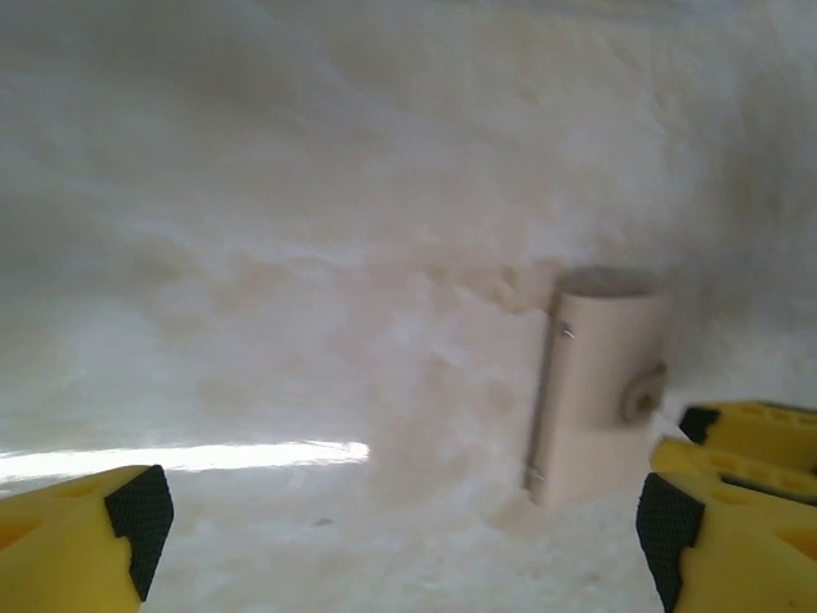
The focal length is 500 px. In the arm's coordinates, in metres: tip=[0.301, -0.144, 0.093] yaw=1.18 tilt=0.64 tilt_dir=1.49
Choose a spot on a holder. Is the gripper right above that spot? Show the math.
Holder: at (595, 383)
Where the gripper would land: (256, 363)
Error right in the picture ≈ 0.152 m
Error up in the picture ≈ -0.037 m
Picture right, in the arm's axes = (cos(yaw), sin(yaw)) = (cos(1.18), sin(1.18)) = (0.381, 0.925)
Picture up, in the arm's axes = (-sin(yaw), cos(yaw)) = (-0.925, 0.381)
Move = error right * picture right + error up * picture up = 0.152 * (0.381, 0.925) + (-0.037) * (-0.925, 0.381) = (0.092, 0.127) m
Target = tip + move = (0.301, -0.144) + (0.092, 0.127) = (0.393, -0.017) m
Length of the move = sqrt(0.092^2 + 0.127^2) = 0.157 m
Lined up (within 0.02 m)? 0.157 >= 0.02, so no
